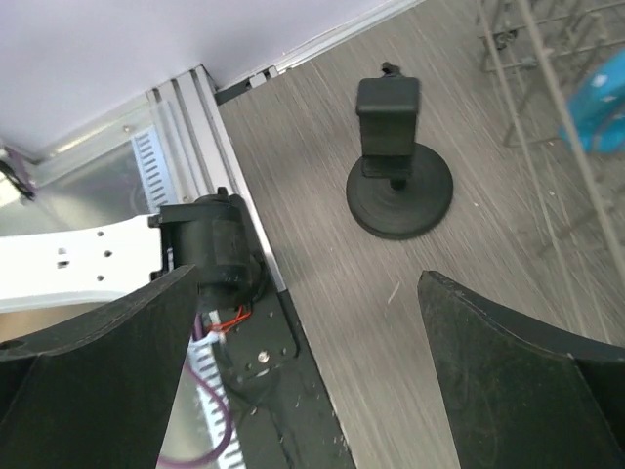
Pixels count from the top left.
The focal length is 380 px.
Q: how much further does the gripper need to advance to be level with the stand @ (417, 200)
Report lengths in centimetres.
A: 19.7 centimetres
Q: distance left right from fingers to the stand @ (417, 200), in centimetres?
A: 10.8 centimetres to the right
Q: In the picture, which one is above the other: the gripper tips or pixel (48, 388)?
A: the gripper tips
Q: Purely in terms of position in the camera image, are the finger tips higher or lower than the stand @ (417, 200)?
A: lower
